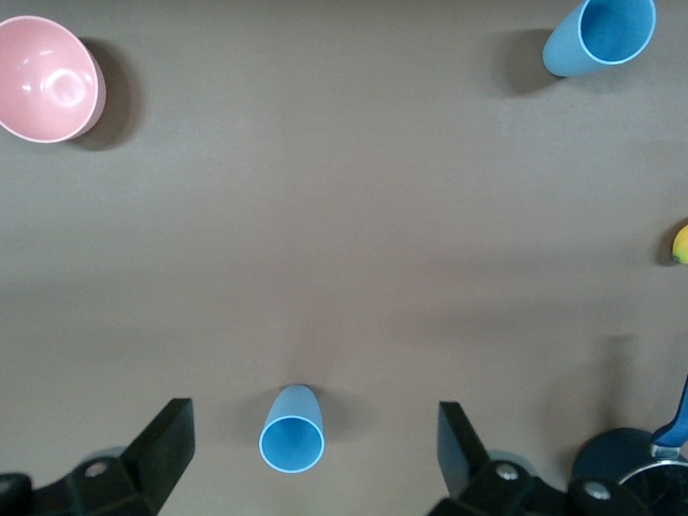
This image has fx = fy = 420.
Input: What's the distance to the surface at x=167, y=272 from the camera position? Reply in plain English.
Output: Its depth is about 56.9cm.
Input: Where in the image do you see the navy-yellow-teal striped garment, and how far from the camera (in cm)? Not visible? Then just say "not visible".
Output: not visible
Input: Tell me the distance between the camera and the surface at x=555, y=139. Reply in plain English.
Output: The camera is 54.2cm from the surface at x=555, y=139.
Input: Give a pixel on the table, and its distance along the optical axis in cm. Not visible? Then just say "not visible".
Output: x=312, y=237, 56.2cm
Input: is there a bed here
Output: no
